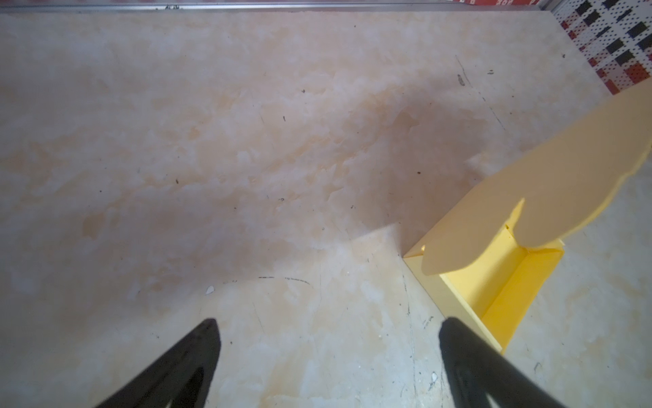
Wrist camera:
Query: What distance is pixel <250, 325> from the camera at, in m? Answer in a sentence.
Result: Pixel <250, 325> has a depth from the camera of 0.200 metres.
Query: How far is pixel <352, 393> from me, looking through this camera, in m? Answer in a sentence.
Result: In camera coordinates, pixel <352, 393> has a depth of 0.201 metres.
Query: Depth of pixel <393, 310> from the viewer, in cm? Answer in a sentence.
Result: The z-distance from the camera to pixel <393, 310> is 23.2 centimetres.
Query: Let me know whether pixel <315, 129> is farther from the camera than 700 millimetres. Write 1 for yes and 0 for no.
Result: 0
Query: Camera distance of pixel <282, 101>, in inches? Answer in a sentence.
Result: From the lens, pixel <282, 101> is about 11.0 inches away.
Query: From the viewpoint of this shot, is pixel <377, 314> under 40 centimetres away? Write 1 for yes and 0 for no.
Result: 1
